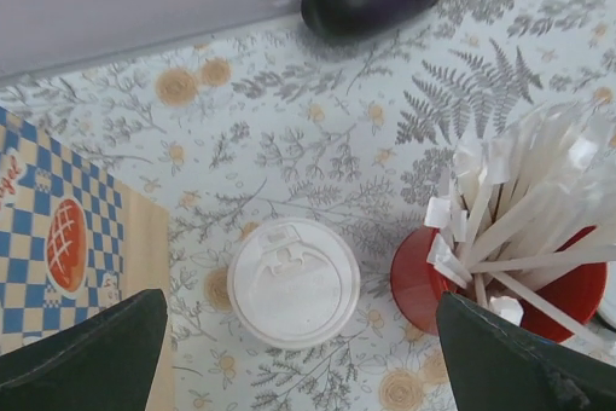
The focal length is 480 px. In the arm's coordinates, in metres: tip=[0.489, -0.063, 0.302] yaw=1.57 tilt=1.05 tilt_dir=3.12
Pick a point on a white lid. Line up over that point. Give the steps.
White lid: pixel (295, 277)
Where the gripper would land: (298, 316)
Error right in the image ≈ -0.002 m
Error up in the image ≈ 0.026 m
Image right, in the arm's axes = (cos(yaw), sin(yaw)) = (cos(1.57), sin(1.57)) = (0.001, 1.000)
Image up, in the arm's axes = (-sin(yaw), cos(yaw)) = (-1.000, 0.001)
Move = error right · image right + error up · image up = -0.002 · (0.001, 1.000) + 0.026 · (-1.000, 0.001) = (-0.026, -0.002) m
Target = tip + move = (0.489, -0.063) + (-0.026, -0.002) = (0.463, -0.065) m
Length of the move = √((-0.026)² + (-0.002)²) = 0.026 m
Lined up before the move (within 0.02 m)? 0.026 ≥ 0.02, so no
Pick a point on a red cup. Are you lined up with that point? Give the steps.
Red cup: pixel (418, 287)
Where the gripper would land: (298, 316)
Error right in the image ≈ 0.086 m
Error up in the image ≈ 0.022 m
Image right, in the arm's axes = (cos(yaw), sin(yaw)) = (cos(1.57), sin(1.57)) = (0.001, 1.000)
Image up, in the arm's axes = (-sin(yaw), cos(yaw)) = (-1.000, 0.001)
Move = error right · image right + error up · image up = 0.086 · (0.001, 1.000) + 0.022 · (-1.000, 0.001) = (-0.022, 0.086) m
Target = tip + move = (0.489, -0.063) + (-0.022, 0.086) = (0.467, 0.023) m
Length of the move = √((-0.022)² + 0.086²) = 0.089 m
Lined up (within 0.02 m)? 0.089 ≥ 0.02, so no
